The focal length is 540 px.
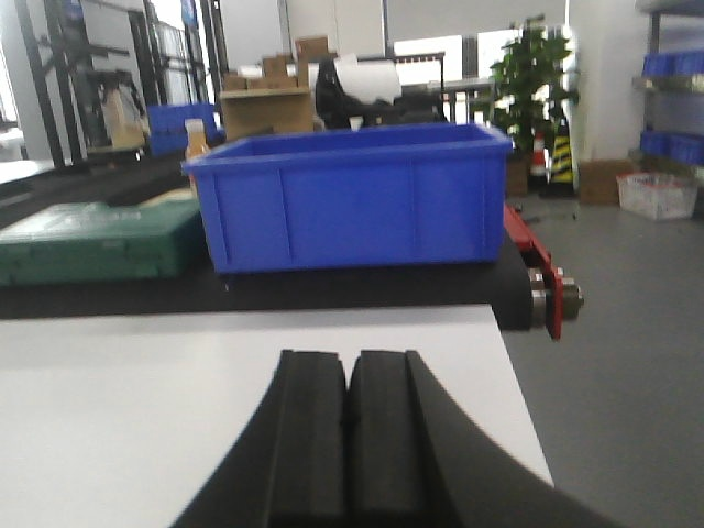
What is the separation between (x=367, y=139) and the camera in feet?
3.550

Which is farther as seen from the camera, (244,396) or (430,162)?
(430,162)

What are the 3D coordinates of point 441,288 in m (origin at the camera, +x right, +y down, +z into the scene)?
(0.130, 0.063, 0.781)

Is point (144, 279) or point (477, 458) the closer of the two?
point (477, 458)

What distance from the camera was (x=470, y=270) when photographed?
805 mm

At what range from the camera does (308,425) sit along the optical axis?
0.091 m

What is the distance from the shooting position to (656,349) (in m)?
2.061

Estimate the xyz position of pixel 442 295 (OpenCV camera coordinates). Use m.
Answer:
(0.131, 0.072, 0.777)

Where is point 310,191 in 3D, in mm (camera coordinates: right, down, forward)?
(-59, -78, 796)

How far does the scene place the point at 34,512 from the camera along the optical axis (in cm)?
44.6

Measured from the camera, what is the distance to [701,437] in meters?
1.568

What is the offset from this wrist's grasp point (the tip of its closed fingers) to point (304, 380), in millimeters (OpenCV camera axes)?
(-11, 1, 5)

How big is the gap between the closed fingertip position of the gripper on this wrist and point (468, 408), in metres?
0.433

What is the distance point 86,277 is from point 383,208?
0.486 metres

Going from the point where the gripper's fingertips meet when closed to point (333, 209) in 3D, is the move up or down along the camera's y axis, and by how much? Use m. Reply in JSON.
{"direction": "up", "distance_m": 0.083}

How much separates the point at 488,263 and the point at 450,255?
5.9cm

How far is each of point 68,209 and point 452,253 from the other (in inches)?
29.32

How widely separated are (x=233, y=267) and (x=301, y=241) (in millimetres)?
119

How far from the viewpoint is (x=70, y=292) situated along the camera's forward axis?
86.8 cm

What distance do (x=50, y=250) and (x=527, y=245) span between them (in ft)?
2.508

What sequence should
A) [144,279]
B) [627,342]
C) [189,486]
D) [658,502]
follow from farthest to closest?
[627,342], [658,502], [144,279], [189,486]

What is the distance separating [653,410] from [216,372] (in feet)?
5.139

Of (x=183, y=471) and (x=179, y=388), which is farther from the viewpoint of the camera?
(x=179, y=388)

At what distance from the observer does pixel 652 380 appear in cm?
186.8

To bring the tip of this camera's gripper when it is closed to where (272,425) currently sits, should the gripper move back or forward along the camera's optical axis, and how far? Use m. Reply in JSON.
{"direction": "back", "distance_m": 0.034}

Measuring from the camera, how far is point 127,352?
71.7cm

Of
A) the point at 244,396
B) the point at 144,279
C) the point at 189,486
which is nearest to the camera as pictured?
the point at 189,486
